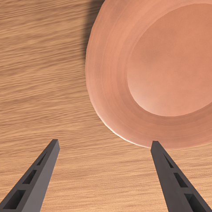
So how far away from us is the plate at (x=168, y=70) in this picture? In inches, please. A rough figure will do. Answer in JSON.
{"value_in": 7}
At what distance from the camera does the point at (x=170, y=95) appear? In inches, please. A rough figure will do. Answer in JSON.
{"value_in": 8}
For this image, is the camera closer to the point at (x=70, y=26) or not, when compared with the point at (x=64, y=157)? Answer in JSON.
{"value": true}
